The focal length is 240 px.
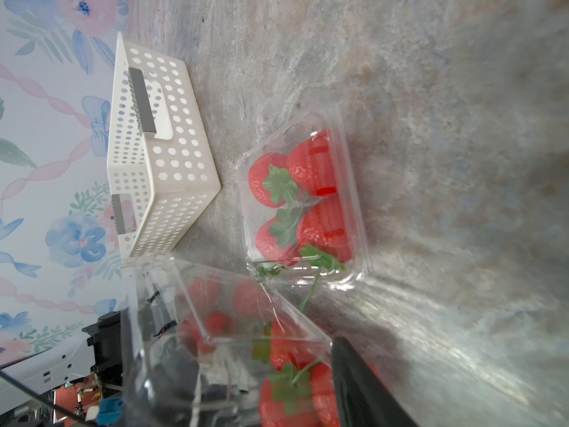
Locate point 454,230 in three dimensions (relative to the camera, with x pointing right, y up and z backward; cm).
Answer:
(8.5, -0.8, -12.8)

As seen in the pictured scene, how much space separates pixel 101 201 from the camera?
0.644m

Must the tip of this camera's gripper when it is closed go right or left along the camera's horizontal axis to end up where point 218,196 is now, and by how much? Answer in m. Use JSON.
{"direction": "left", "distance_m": 0.081}

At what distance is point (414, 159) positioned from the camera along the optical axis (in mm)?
138

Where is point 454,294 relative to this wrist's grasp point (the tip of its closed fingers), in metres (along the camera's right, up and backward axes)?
(0.093, 0.012, -0.035)

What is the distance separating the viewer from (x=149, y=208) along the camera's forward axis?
24.7cm

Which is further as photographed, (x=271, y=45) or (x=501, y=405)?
(x=271, y=45)

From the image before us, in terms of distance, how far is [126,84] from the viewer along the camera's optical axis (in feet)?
1.075

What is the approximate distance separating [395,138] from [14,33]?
0.776 meters

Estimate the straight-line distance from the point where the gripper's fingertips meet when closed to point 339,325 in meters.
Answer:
0.103

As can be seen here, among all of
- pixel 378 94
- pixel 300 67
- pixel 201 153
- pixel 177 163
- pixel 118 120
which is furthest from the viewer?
pixel 118 120

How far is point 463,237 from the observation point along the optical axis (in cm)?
12.5

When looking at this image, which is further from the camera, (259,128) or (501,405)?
(259,128)

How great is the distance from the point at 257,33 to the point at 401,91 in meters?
0.153

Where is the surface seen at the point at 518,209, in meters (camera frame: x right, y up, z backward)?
(0.100, 0.002, -0.111)

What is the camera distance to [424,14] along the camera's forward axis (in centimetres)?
12.8

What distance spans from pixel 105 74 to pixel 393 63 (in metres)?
0.729

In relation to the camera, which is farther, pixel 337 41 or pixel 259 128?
pixel 259 128

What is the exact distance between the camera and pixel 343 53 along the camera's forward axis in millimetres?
161

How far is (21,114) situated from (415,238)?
2.570 feet

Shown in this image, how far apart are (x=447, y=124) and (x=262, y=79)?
0.159m

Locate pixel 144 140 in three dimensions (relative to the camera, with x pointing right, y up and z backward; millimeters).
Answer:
(-144, 70, -236)

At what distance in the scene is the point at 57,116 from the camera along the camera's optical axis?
1.760 feet

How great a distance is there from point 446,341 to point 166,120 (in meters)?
0.306

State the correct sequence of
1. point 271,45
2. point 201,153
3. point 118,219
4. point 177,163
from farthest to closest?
1. point 118,219
2. point 201,153
3. point 177,163
4. point 271,45

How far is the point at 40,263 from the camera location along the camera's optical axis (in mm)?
582

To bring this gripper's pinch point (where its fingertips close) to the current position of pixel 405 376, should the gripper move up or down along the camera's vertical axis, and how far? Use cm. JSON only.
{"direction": "down", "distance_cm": 4.2}
